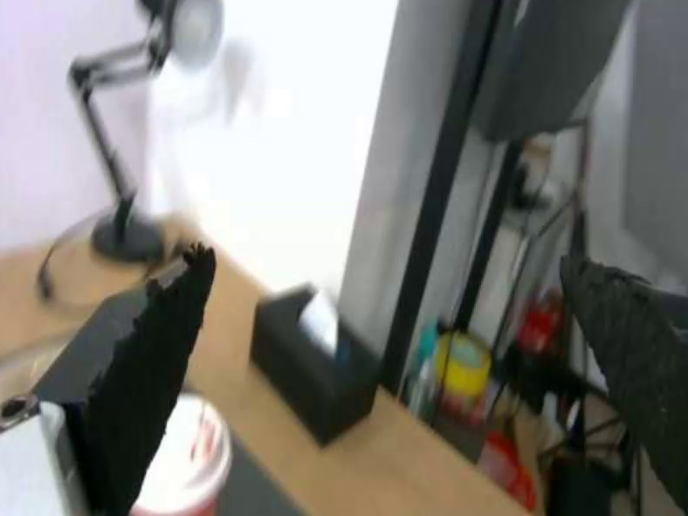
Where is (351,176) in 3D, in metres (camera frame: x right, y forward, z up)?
(0.013, 0.790, 0.113)

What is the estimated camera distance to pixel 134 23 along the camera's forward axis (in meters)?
1.090

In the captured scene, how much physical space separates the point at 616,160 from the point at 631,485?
1269mm

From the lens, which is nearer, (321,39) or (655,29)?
(321,39)

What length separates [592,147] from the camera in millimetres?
2360

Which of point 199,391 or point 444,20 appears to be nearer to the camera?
point 199,391

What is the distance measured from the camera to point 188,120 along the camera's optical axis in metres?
1.064

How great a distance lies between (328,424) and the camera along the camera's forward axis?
657 mm

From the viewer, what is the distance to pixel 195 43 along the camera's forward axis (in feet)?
2.463

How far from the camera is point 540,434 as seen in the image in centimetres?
190.5

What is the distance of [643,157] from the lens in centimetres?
157.4

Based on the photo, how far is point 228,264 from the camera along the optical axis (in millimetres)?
1010

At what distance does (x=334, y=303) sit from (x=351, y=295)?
47 mm

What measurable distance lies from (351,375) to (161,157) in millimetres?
784

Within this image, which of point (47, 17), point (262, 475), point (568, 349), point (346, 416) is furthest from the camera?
point (568, 349)

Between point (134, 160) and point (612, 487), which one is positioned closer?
point (134, 160)

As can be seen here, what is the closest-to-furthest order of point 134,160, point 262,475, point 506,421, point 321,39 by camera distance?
point 262,475 < point 321,39 < point 134,160 < point 506,421

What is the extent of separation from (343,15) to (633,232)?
1.474 meters

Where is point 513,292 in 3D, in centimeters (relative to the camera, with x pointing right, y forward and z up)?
(69.0, 170.3, -10.4)

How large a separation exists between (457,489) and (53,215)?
1191 mm

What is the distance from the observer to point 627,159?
166.1 centimetres

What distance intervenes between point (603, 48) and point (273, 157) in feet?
2.969

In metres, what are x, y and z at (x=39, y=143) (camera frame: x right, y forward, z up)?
(-0.795, 1.122, 0.224)
